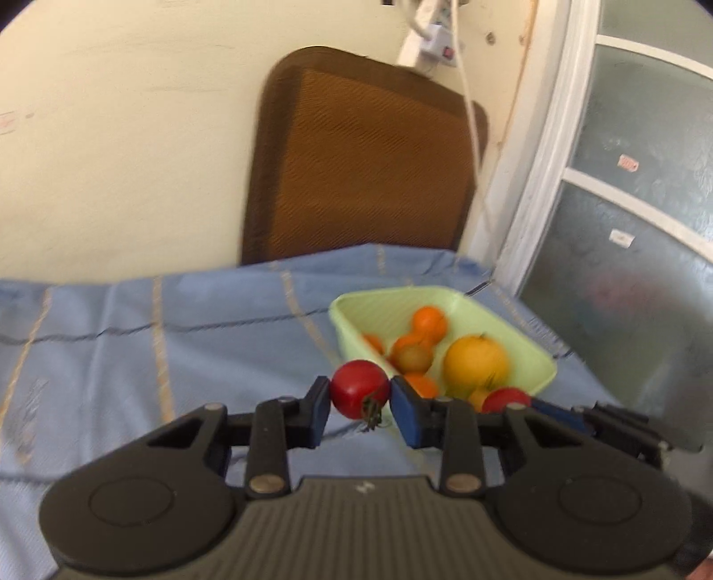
**Question:** If I stand where the camera is, which way do I move my hand to go from the large yellow fruit located at (473, 363) to the red tomato located at (357, 383), left or right?
A: left B: right
**Answer:** A

**Question:** In a copy of this image mirrored left-to-right, is the large yellow fruit located at (473, 363) to the right or left of the red tomato located at (357, 383)?
A: right B: left
**Answer:** B

